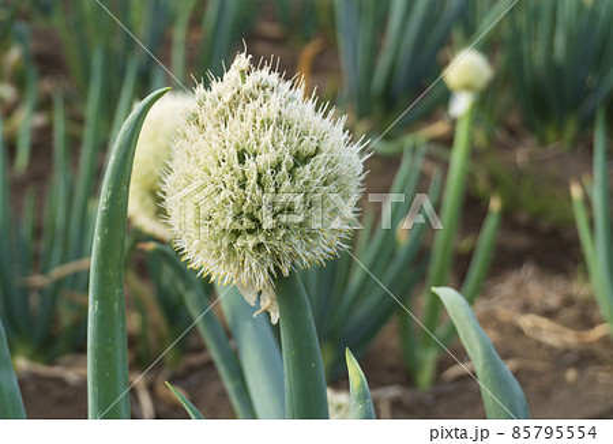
The range from the camera to the blue-green leaf blade near <112, 279> is 30.1 cm.
The distance from the camera to the point at <252, 89> is 30.0 cm.
Relative to the camera, the curved leaf near <210, 333> sits at a depth of 38.1 cm.
Seen from the camera, the point at <343, 337> lies at a depth of 50.9 cm.
distance from the blue-green leaf blade near <112, 279> to the curved leaf near <210, 333> is roughly 8.5 cm
